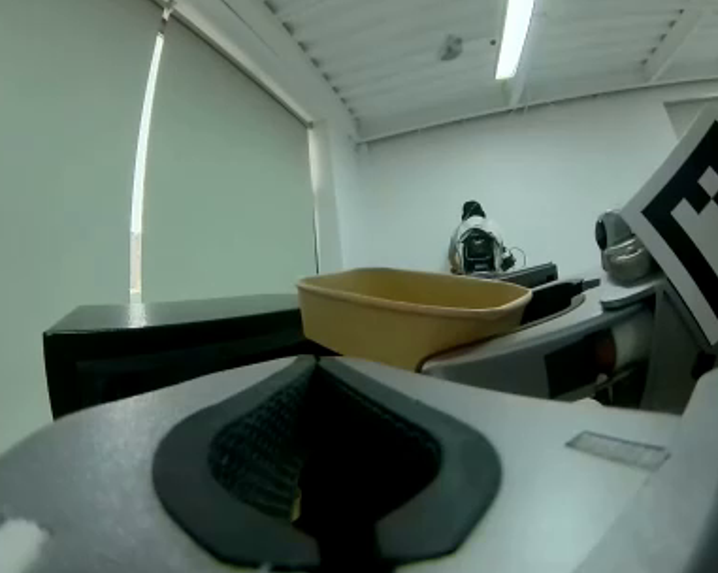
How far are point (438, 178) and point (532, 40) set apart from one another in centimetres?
169.7

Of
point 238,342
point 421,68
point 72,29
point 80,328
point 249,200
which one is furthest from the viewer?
point 421,68

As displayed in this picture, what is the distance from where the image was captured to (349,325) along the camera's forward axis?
17.8 centimetres

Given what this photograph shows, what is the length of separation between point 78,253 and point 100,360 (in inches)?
38.14

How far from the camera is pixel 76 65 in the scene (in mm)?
528

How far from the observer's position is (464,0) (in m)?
1.415

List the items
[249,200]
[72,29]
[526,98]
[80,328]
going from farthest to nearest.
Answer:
[526,98] → [249,200] → [72,29] → [80,328]

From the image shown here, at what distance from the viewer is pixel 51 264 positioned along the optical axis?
611 millimetres

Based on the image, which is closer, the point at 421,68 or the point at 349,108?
the point at 421,68

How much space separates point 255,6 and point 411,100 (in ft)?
6.683

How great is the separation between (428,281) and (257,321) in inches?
6.23

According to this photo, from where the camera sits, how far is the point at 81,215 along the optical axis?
69.2 centimetres

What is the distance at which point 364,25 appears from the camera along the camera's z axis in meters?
1.608

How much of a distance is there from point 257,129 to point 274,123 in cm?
26.8

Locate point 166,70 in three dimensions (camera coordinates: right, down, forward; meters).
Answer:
(-0.934, -1.045, 0.936)

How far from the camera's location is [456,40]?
159.6 cm

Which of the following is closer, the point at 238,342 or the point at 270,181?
the point at 238,342

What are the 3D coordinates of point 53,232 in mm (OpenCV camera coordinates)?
(-988, -120, 603)

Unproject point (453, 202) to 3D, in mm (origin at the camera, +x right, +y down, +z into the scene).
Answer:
(1077, -902, 3086)

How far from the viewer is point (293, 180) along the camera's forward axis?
2.171m

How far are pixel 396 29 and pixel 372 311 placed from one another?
2519mm

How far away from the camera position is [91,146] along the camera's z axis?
0.678 m

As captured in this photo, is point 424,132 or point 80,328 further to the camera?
point 424,132
